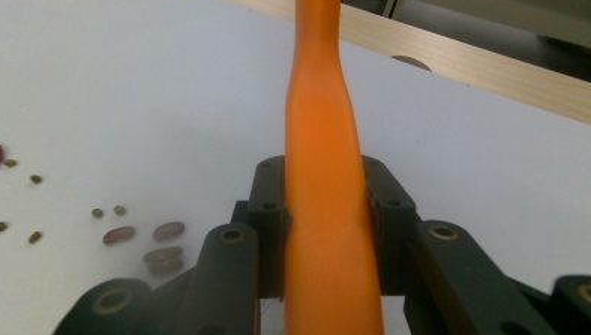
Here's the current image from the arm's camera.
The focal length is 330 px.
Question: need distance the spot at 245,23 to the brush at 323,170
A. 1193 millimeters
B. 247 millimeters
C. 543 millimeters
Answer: B

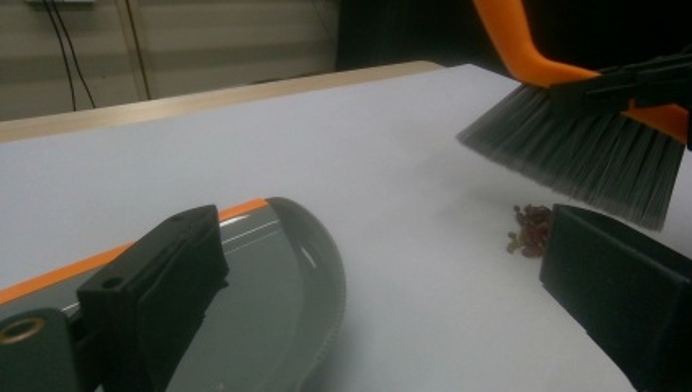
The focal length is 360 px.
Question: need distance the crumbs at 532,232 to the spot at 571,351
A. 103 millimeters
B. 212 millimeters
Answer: A

